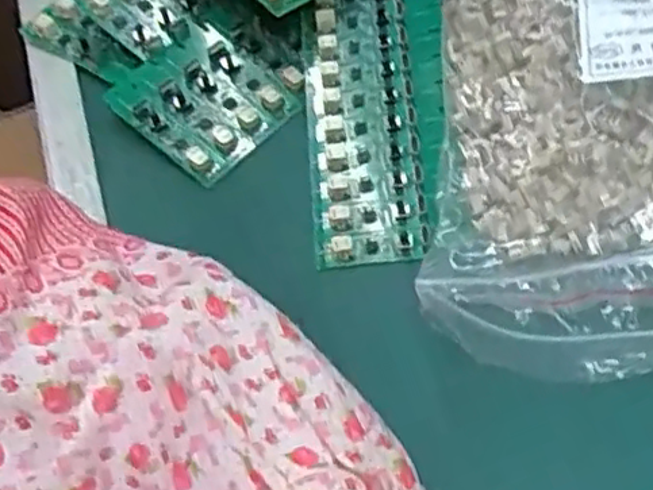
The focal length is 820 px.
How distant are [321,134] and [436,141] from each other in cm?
4.9

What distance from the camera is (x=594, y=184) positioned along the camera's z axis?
12.83 inches

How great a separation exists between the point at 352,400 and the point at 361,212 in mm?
104

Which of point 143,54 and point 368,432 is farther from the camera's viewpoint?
point 143,54

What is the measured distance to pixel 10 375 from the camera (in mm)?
257

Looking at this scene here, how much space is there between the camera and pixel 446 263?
28.8cm

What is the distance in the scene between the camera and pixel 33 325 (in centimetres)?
26.9

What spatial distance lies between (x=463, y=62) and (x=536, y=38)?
0.110ft

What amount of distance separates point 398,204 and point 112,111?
0.439 feet

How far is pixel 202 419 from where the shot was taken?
23.4cm

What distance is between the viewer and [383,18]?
1.265ft

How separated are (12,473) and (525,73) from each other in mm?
240

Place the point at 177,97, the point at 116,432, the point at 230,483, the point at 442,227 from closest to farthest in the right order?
1. the point at 230,483
2. the point at 116,432
3. the point at 442,227
4. the point at 177,97

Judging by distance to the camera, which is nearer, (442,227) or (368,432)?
(368,432)

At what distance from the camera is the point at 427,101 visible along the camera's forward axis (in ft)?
1.195

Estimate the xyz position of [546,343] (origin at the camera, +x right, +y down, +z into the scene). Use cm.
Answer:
(8.1, 3.6, 29.6)

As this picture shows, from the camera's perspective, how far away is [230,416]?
9.20 inches

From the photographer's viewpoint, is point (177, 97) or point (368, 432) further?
point (177, 97)

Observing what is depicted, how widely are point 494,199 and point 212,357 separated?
13.8cm

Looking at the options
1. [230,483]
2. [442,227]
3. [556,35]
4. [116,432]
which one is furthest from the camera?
[556,35]

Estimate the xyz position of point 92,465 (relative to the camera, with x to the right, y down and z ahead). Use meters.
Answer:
(-0.066, 0.063, 0.245)

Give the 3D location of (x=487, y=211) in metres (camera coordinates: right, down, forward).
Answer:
(0.064, -0.014, 0.327)

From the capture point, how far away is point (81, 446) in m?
0.239
